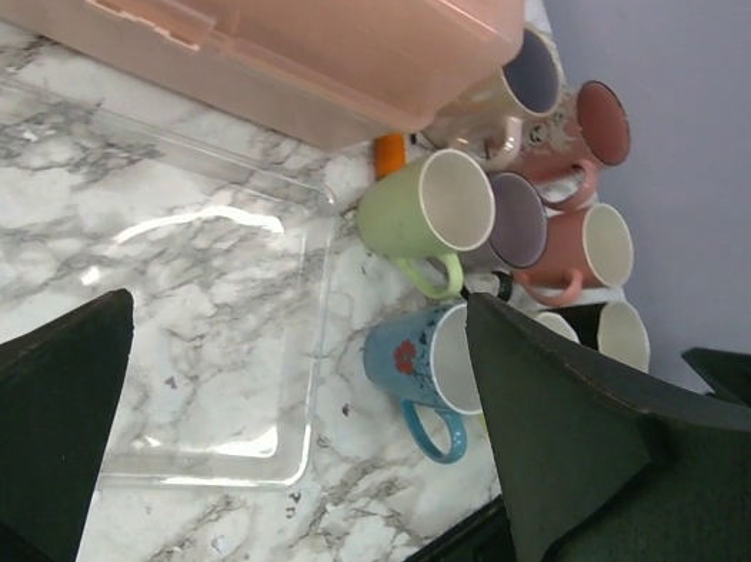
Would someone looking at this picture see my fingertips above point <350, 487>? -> Yep.
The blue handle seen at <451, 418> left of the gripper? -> nope
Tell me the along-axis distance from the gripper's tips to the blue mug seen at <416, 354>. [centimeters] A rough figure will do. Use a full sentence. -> To be level with the blue mug seen at <416, 354>, the gripper must still advance 11 cm.
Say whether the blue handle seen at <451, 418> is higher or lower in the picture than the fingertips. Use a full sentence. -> In the picture, the blue handle seen at <451, 418> appears lower than the fingertips.
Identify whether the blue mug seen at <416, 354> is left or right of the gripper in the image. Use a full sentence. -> From the hand's current position, the blue mug seen at <416, 354> is to the right.
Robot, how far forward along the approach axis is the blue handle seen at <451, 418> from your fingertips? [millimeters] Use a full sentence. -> Along the gripper's pointing direction, the blue handle seen at <451, 418> lies ahead of the fingertips by 81 mm.
